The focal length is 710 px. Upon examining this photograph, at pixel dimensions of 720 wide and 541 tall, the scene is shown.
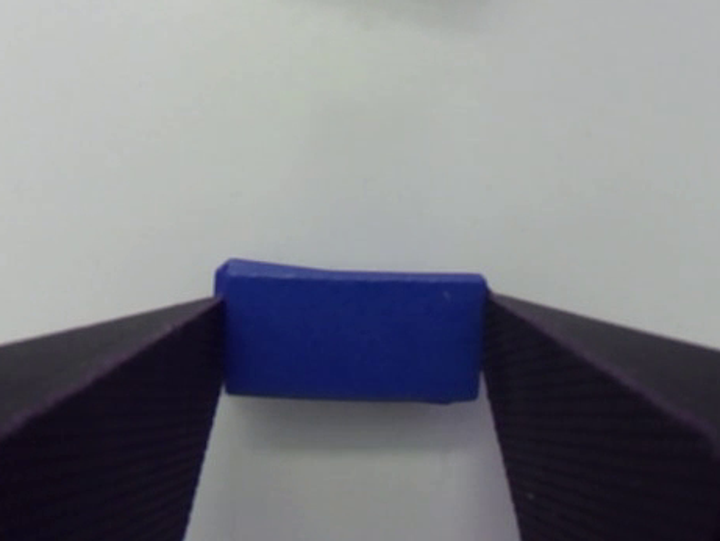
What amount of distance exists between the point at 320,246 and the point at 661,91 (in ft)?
0.234

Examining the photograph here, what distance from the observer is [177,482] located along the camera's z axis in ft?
0.367

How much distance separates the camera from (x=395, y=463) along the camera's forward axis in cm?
13.7

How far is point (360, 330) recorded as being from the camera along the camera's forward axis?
5.38 inches

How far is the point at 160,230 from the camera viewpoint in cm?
13.0

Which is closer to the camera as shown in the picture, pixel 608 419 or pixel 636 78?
pixel 608 419

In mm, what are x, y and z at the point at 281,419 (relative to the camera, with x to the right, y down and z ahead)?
(-15, 29, 136)

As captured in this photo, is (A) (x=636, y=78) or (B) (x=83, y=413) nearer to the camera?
(B) (x=83, y=413)

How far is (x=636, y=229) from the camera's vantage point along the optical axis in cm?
12.9

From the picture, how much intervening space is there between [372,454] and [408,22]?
3.24 inches

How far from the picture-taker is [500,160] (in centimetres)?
12.7

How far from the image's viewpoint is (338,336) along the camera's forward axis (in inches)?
5.39

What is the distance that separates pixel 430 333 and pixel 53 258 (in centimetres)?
7.5

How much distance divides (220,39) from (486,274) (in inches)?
2.59

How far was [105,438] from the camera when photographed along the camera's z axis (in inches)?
3.17

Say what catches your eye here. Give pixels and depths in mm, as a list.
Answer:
- blue brick [347,329]: 137 mm

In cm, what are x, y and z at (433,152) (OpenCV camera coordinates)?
(1.3, -2.1, 12.7)
